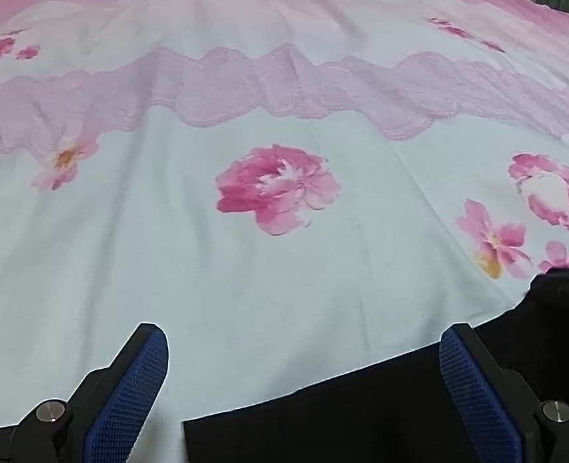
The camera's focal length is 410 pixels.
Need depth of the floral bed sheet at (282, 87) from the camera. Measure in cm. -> The depth is 32 cm.
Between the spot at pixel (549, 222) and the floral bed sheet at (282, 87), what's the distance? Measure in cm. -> I get 23 cm.
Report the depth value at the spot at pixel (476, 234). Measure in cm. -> Around 23 cm.
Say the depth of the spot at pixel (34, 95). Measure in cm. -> 33 cm.
